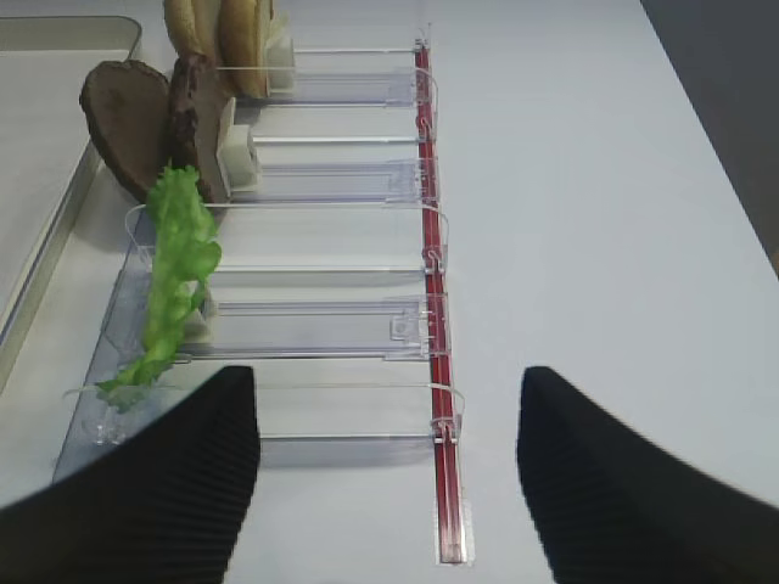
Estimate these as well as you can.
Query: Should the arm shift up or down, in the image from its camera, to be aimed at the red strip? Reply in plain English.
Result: In the picture, down.
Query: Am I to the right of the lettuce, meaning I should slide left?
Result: Yes
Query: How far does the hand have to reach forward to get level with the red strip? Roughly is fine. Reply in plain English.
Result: The red strip is 13 cm ahead.
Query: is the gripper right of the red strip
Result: No
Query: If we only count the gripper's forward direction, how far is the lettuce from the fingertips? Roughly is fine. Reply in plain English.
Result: The lettuce is 13 cm ahead.
